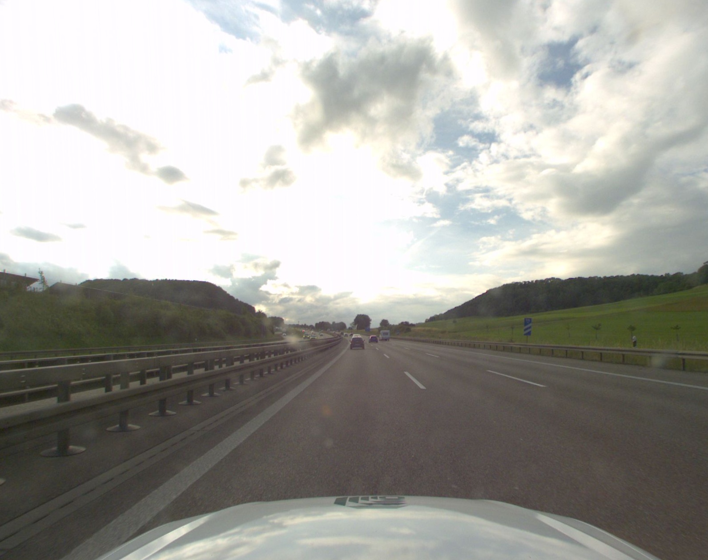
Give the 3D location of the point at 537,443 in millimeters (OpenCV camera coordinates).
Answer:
(2612, 2291, 5835)

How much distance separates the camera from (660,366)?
18.2 meters

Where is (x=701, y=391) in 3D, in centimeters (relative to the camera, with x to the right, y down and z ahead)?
(911, 287, 1078)

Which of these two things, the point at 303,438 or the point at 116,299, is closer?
the point at 303,438

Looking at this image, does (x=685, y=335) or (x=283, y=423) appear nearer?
(x=283, y=423)

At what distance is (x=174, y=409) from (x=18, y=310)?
37879 mm

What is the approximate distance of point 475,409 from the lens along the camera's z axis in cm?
872

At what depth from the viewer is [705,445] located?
551cm

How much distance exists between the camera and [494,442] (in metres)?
5.90

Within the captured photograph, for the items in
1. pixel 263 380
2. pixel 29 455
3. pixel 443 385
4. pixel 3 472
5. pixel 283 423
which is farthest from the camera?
pixel 263 380

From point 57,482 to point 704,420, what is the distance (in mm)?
9755

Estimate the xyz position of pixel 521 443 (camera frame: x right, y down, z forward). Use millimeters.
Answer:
(2397, 2292, 5863)

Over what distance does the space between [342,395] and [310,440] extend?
17.2 ft

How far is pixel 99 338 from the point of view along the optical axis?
44.5 metres

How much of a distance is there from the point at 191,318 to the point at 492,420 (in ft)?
233

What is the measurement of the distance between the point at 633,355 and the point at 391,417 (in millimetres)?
17002

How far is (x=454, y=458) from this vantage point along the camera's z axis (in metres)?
5.25

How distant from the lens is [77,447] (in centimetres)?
589

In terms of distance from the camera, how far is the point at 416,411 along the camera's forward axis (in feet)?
28.4

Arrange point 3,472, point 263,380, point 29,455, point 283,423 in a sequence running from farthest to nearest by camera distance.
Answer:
point 263,380 > point 283,423 > point 29,455 > point 3,472

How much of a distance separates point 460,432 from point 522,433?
3.13 ft

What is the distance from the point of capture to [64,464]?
5102 mm

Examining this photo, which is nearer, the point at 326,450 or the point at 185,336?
the point at 326,450
